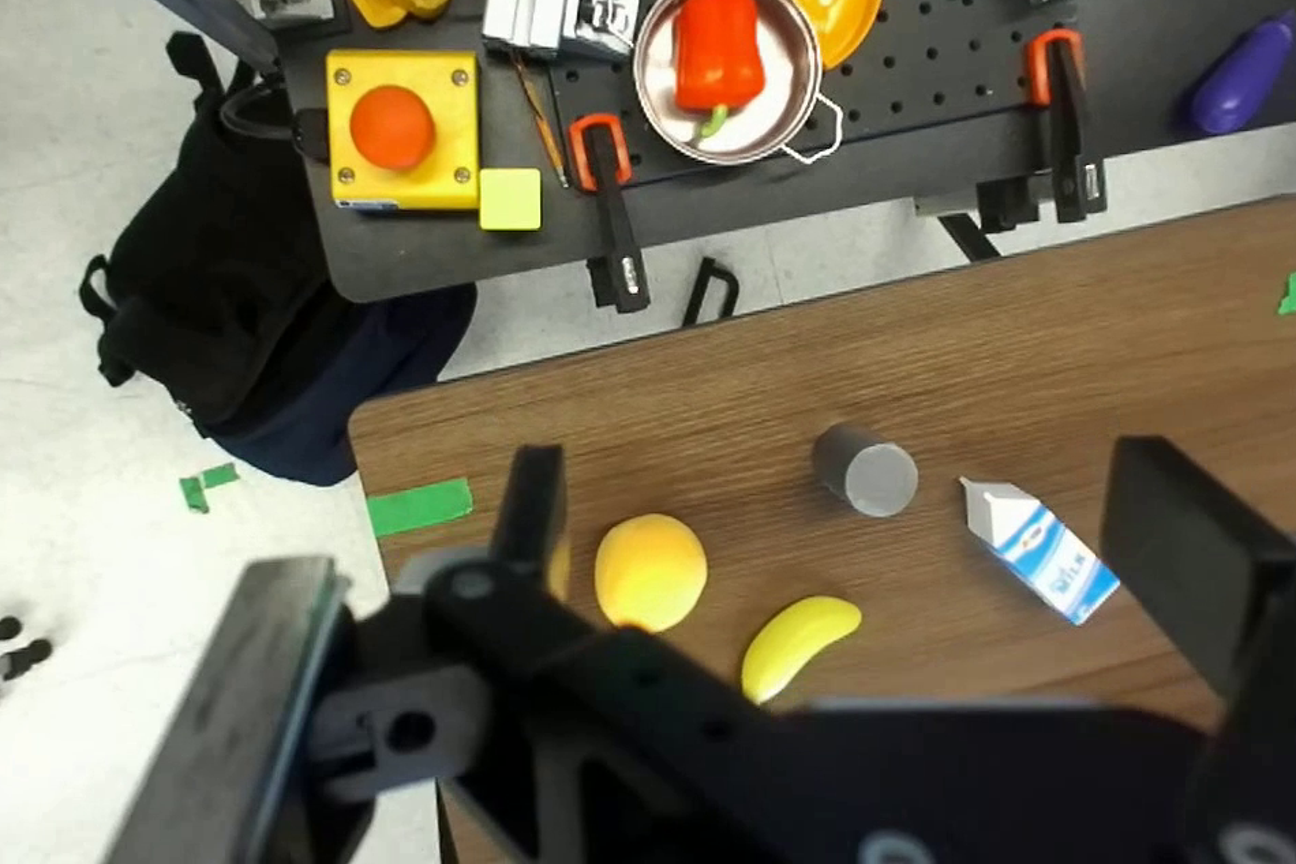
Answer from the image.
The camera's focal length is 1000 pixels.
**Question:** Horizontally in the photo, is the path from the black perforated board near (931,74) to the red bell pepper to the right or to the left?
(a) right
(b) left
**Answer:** b

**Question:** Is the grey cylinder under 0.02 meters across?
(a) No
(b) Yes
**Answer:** a

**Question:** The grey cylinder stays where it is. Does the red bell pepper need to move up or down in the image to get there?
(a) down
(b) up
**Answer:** a

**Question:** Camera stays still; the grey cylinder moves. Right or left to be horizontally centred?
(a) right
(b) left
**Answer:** b

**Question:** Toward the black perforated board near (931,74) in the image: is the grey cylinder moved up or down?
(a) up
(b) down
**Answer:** a

